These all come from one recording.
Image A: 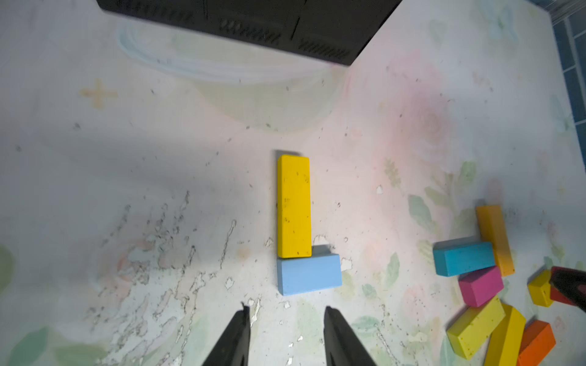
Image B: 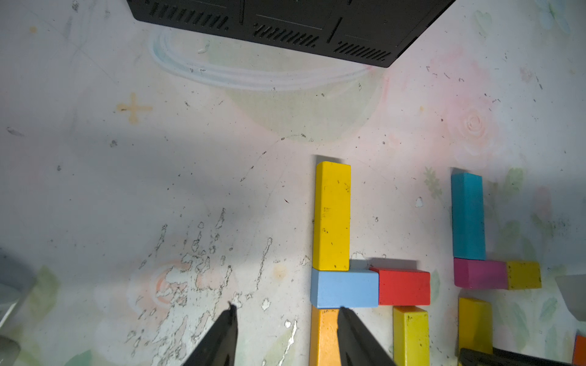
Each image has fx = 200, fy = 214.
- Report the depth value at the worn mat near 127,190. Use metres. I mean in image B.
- 0.155 m or so.
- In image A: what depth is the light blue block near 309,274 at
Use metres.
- Close to 0.186 m.
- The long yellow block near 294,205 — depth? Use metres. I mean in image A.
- Its depth is about 0.192 m.
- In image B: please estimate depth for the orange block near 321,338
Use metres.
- It's 0.168 m away.
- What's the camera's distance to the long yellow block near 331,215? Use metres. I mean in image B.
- The camera is 0.181 m from the long yellow block near 331,215.
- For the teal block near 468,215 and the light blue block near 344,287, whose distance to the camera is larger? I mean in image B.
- I'd go with the teal block.
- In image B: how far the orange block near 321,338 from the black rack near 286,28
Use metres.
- Just about 0.249 m.
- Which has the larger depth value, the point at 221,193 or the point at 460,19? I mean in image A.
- The farther one is the point at 460,19.
